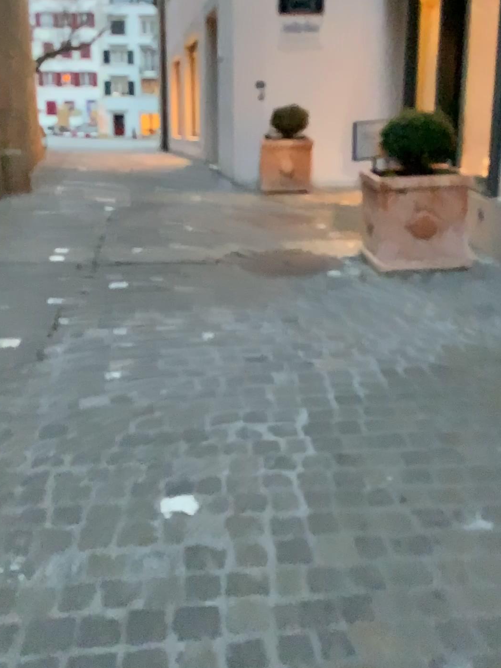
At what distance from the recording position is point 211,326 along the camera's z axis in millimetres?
3574

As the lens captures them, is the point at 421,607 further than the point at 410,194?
No

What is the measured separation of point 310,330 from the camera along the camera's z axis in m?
3.50

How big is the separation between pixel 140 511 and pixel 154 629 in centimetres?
47

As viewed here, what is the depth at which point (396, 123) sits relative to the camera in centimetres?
450

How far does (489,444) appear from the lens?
8.14 ft

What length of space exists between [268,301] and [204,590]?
2.26 meters

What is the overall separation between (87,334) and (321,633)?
83.6 inches

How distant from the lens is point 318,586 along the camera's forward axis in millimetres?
1843

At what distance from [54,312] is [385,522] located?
7.45ft

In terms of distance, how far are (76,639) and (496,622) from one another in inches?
36.7

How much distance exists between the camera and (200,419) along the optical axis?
2.67 meters

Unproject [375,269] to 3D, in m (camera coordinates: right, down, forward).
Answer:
(0.75, -0.39, 4.49)

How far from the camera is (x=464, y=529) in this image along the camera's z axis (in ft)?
6.76

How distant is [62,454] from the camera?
245 cm

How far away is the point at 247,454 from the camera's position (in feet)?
8.00

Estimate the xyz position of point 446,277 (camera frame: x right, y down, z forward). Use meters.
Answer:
(1.12, -0.33, 4.30)

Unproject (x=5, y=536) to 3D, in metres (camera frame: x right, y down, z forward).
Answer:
(-0.66, 0.54, 2.04)

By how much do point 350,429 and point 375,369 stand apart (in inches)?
20.9

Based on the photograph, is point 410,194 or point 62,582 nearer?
point 62,582
